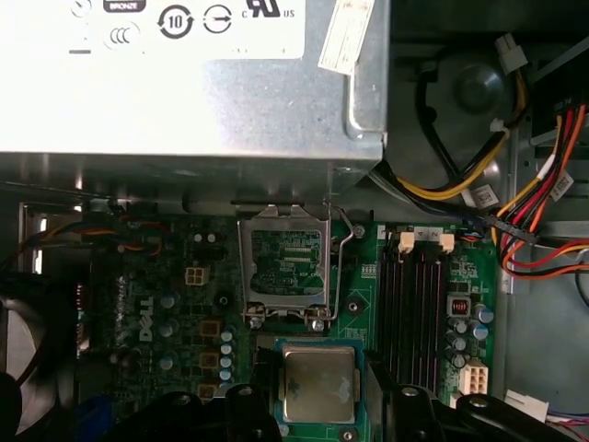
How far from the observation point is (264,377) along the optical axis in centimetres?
12.8

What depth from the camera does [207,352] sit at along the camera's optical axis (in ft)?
0.676

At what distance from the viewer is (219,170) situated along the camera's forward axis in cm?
9.2

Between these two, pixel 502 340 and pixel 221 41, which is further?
pixel 502 340

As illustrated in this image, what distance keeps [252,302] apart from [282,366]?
6.3 cm

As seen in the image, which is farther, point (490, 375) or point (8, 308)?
point (490, 375)

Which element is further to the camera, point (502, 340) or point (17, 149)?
point (502, 340)

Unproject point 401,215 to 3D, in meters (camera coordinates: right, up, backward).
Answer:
(0.064, 0.007, -0.216)

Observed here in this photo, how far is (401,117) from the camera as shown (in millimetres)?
217

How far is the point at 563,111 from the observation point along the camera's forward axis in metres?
0.167

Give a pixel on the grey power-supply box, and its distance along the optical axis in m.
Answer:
(185, 92), 0.070 m

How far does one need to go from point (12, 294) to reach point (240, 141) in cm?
13.0

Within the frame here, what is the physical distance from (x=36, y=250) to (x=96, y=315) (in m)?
0.055

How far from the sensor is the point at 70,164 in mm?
88

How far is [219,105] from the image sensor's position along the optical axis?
7.0 centimetres

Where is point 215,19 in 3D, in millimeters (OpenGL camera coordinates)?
(-15, 40, -70)

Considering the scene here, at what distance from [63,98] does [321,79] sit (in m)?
0.051

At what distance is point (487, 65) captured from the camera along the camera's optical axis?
0.213 m
